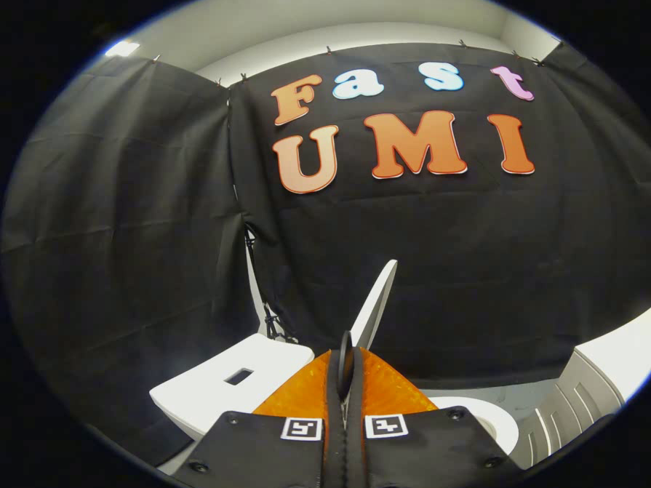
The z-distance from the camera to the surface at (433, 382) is nine hundred twenty-four millimetres.
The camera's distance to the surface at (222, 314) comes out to nine hundred sixty-five millimetres.
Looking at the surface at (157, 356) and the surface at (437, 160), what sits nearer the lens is the surface at (157, 356).
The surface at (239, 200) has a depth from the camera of one thousand two hundred six millimetres.
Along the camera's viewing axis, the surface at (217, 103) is one thousand seventy-three millimetres out.
